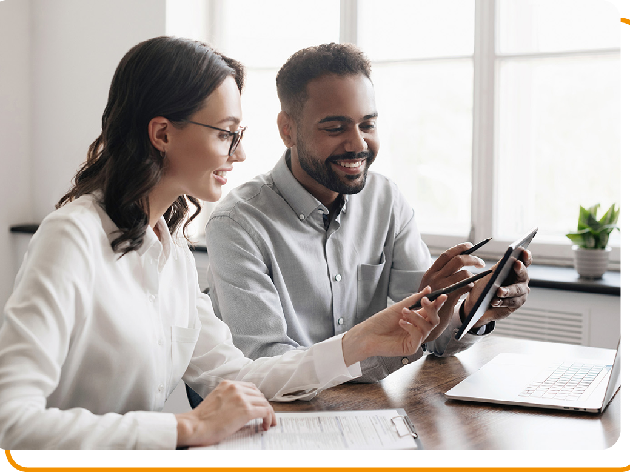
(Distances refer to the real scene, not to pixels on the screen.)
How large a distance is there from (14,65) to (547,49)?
3024 mm

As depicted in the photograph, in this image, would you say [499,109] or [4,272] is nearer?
[499,109]

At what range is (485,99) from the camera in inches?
118

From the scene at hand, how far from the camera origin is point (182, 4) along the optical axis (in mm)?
3483

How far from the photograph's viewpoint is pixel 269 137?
3555 millimetres

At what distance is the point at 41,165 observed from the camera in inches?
153

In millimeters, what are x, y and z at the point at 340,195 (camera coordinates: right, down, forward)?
(78, -124, 1888)

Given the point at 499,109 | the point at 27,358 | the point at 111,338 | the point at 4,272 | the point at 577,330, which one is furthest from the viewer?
the point at 4,272

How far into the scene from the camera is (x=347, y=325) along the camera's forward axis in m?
1.80

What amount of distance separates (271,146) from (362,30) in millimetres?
807

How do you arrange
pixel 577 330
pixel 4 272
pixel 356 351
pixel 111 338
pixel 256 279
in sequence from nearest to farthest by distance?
1. pixel 111 338
2. pixel 356 351
3. pixel 256 279
4. pixel 577 330
5. pixel 4 272

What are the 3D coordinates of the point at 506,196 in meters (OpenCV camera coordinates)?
(0.95, -0.20, 3.08)

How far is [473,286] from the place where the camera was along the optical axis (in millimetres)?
1510

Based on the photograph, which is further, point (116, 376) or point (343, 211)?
point (343, 211)

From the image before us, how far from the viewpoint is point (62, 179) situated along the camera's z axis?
383cm

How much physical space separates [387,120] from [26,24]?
2293 millimetres

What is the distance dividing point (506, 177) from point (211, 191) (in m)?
2.17

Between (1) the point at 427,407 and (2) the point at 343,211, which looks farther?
(2) the point at 343,211

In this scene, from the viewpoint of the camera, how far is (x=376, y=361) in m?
1.33

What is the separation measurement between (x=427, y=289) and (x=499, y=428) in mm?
273

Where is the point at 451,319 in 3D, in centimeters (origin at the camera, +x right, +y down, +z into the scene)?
(35, 21, 158)

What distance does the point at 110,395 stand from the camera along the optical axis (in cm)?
108

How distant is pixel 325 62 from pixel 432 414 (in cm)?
107
